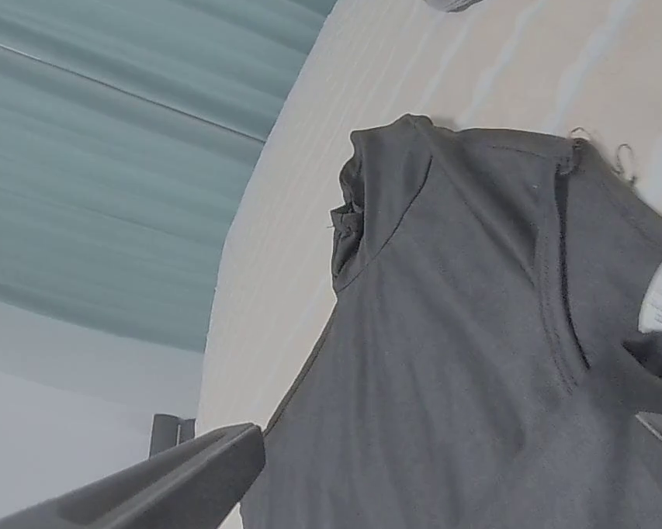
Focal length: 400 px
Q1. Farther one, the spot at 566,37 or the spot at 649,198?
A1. spot at 566,37

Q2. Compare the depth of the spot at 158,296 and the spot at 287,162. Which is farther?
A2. spot at 158,296

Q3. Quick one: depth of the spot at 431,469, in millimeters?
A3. 203

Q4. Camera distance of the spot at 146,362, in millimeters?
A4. 2526

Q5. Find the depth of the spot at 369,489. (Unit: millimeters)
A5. 256

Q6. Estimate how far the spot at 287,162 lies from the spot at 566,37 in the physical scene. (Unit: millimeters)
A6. 756

